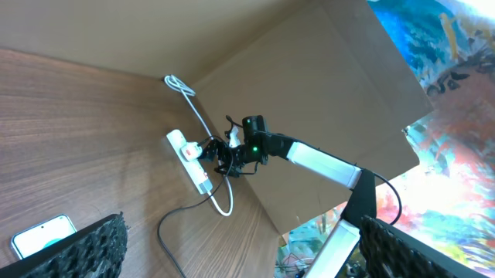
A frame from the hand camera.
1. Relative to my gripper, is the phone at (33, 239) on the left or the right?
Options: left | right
left
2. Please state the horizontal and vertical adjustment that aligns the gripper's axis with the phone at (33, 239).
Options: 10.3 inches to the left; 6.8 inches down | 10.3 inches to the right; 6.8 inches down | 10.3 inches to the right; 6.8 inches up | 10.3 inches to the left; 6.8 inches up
10.3 inches to the left; 6.8 inches down
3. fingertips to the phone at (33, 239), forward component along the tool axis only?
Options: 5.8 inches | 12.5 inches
5.8 inches
